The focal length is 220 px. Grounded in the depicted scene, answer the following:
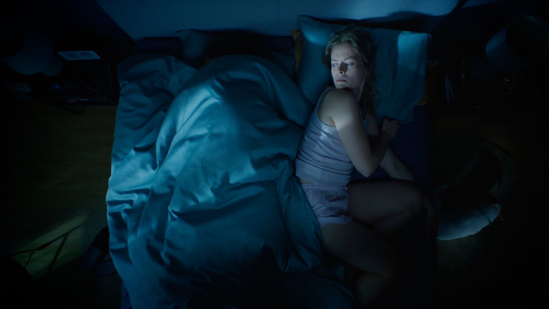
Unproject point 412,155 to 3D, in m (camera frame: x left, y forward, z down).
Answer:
(-0.81, 1.31, 0.00)

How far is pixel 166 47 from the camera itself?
61.3 inches

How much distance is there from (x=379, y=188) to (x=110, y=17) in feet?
6.42

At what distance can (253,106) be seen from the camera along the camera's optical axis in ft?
3.50

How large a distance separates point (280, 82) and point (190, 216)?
2.58 ft

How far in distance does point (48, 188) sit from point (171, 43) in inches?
57.2

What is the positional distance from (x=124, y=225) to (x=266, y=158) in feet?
2.41

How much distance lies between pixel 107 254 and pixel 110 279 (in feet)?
0.52

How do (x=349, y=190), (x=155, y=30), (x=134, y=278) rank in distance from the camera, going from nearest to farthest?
1. (x=134, y=278)
2. (x=349, y=190)
3. (x=155, y=30)

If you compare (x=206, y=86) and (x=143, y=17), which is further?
(x=143, y=17)

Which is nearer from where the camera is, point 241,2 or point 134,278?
point 134,278

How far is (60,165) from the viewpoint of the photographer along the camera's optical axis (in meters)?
1.77

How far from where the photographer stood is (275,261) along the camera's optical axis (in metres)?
1.01

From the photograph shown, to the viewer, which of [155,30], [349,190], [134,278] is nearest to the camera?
[134,278]

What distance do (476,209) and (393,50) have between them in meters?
1.06

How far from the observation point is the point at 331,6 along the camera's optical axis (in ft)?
4.27

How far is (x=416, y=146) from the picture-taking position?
132cm

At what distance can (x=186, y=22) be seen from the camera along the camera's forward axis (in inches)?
57.1

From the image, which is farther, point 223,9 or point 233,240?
point 223,9

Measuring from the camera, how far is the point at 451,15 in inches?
51.4

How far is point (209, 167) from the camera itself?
3.20 feet

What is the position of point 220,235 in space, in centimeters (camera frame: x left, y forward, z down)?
(23, 94, 34)

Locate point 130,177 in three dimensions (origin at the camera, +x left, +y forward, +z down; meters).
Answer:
(0.71, 1.10, 0.11)
